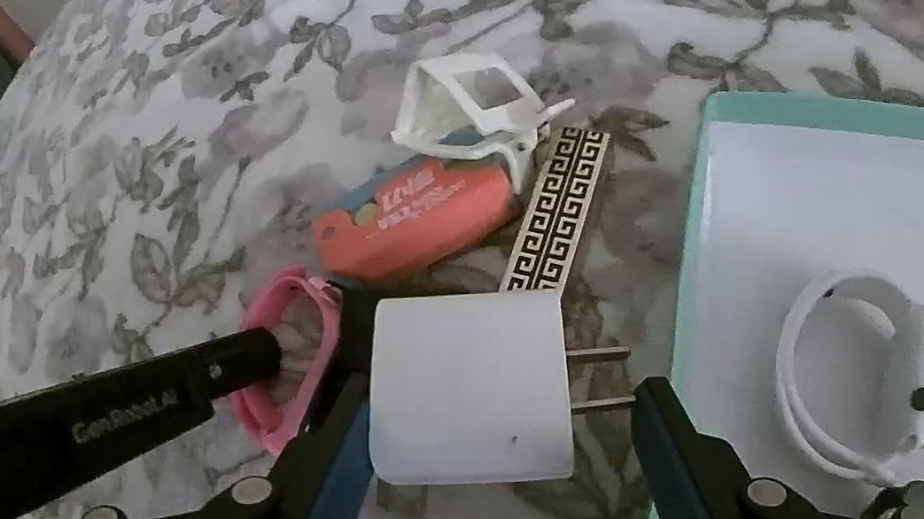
Operator: If the image were flipped only top to bottom, which side of the white block at (x=470, y=395) would the white smartwatch be on, right or left?
Robot: right
Operator: If the robot exchanged the positions of the white block at (x=470, y=395) and the white smartwatch, would the white block at (x=470, y=395) appear on the right or left of the white smartwatch?
Robot: right
